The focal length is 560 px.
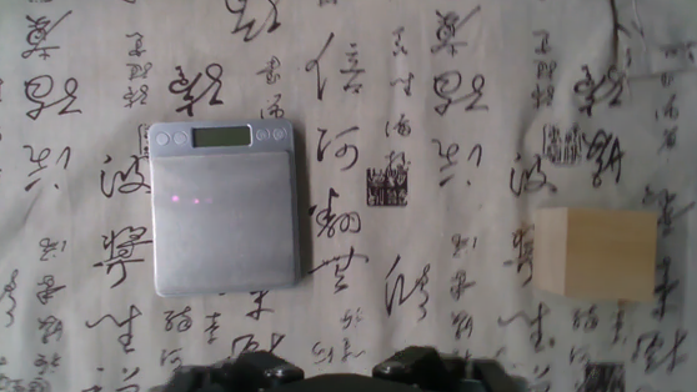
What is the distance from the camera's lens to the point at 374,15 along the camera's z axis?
1.392ft

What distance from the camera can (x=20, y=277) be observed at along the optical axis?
0.41 metres

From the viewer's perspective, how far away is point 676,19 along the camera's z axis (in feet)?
1.41

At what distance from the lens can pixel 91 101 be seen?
1.371 ft

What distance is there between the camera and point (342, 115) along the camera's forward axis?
0.42m

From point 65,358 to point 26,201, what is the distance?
0.386 ft

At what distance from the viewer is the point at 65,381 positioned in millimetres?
409

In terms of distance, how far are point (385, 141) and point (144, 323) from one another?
0.22 meters

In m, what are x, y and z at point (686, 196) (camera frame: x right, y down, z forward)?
(0.255, 0.000, 0.428)

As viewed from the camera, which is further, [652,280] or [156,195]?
[156,195]

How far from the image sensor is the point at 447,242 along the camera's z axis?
1.384 feet

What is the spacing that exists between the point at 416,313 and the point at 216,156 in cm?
18.7

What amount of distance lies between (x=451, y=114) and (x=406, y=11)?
0.275ft

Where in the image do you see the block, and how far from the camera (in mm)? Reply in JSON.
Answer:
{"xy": [595, 254], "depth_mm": 369}

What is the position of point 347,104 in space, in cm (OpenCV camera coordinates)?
(0.0, -6.9, 42.3)

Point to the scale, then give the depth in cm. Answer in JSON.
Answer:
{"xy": [222, 210], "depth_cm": 40.4}

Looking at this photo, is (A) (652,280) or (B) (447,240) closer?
(A) (652,280)

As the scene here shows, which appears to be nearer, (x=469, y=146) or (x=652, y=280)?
(x=652, y=280)

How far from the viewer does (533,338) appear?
0.42 metres
